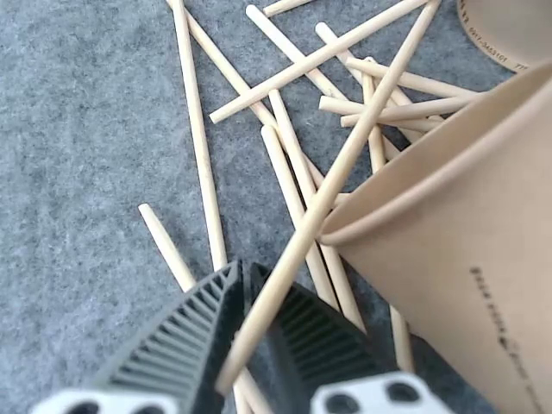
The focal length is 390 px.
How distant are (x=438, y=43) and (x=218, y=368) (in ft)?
0.540

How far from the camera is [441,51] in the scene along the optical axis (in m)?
0.174

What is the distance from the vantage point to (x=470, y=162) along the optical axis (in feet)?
0.208

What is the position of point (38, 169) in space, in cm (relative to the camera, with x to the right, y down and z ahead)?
(-10.3, -1.6, 17.1)

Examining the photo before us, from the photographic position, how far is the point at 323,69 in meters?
0.175

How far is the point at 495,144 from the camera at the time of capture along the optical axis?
0.062m

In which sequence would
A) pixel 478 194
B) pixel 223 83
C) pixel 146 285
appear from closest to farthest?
1. pixel 478 194
2. pixel 146 285
3. pixel 223 83

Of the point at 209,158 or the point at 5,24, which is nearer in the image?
the point at 209,158

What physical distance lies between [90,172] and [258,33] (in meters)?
0.098

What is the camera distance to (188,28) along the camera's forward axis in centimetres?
18.4

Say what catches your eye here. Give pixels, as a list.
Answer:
- long chopstick (345, 165)

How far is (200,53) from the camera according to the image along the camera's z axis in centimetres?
18.1

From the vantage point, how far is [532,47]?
167 mm

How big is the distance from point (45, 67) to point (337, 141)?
14.1cm

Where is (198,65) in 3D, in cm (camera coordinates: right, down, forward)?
(-3.5, -6.5, 18.0)

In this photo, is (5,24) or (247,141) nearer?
(247,141)

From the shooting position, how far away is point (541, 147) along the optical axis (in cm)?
6.1

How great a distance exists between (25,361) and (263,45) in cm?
16.5
